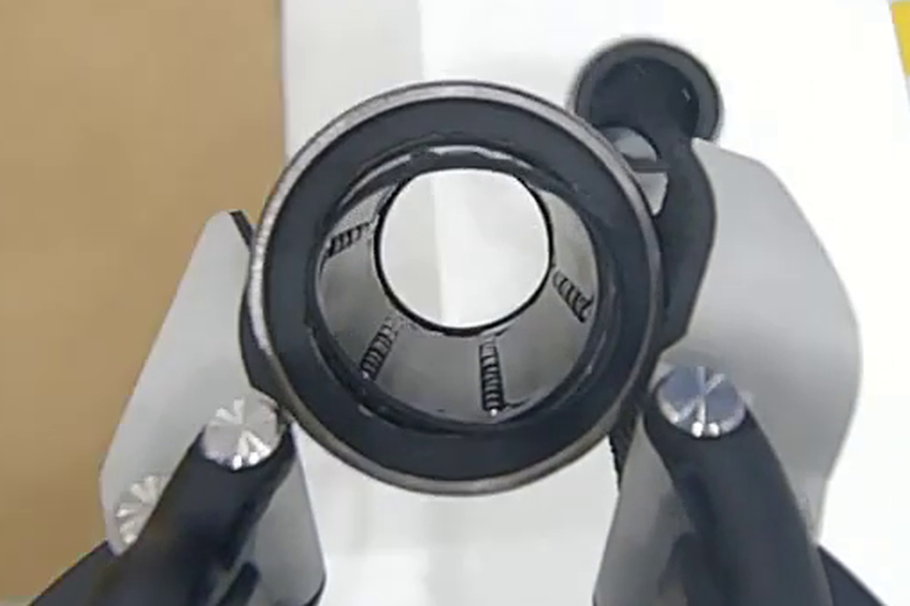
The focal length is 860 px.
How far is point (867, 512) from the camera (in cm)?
31.5
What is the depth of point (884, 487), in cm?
31.7
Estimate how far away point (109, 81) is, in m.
0.18
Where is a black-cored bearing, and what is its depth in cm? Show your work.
Location: (428, 406)
Opposite edges: (247, 287), (660, 287)
Size in pixels = 660 − 247 = 413 px
True size ≈ 4.9 cm
Distance = focal length × true size / size in pixels = 860 × 4.9 / 413 = 10.2 cm
